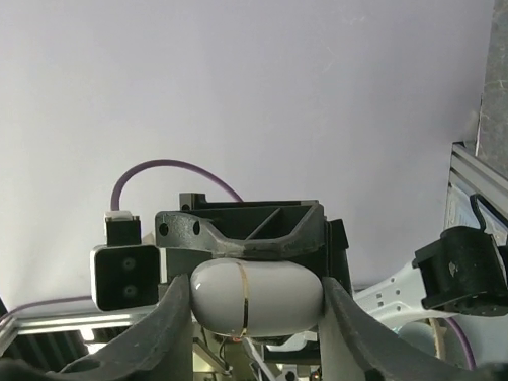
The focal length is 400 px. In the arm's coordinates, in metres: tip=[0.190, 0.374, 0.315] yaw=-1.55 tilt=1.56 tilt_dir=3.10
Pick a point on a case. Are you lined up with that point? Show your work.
Case: pixel (252, 299)
Going straight down, the gripper lands: right of the image
Offset right in the image ≈ -0.012 m
Offset up in the image ≈ 0.015 m
Image right, in the arm's axes = (cos(yaw), sin(yaw)) = (cos(-1.55), sin(-1.55)) = (0.021, -1.000)
Image up, in the arm's axes = (-sin(yaw), cos(yaw)) = (1.000, 0.021)
Move = offset right · image right + offset up · image up = -0.012 · (0.021, -1.000) + 0.015 · (1.000, 0.021) = (0.015, 0.012) m
New position = tip + move = (0.190, 0.374) + (0.015, 0.012) = (0.205, 0.386) m
Length of the move = √(0.015² + 0.012²) = 0.019 m
Lined up (within 0.02 m)? 0.019 < 0.02, so yes
